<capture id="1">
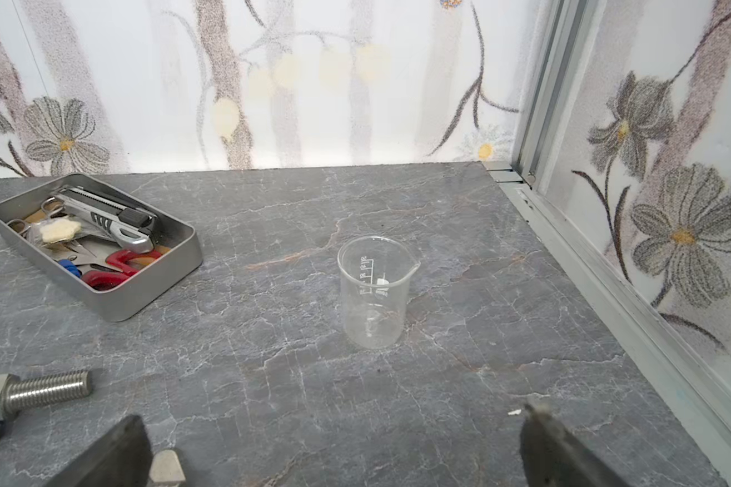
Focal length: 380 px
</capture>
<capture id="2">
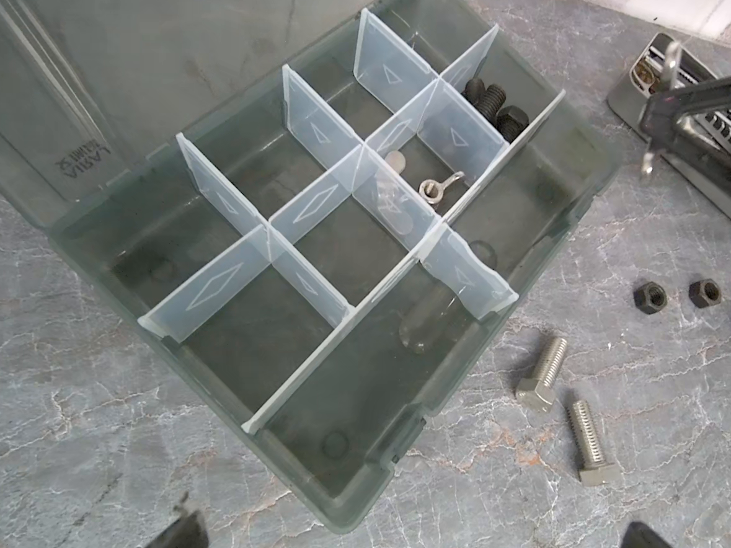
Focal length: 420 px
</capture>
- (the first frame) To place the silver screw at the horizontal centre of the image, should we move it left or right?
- right
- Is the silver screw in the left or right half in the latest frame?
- right
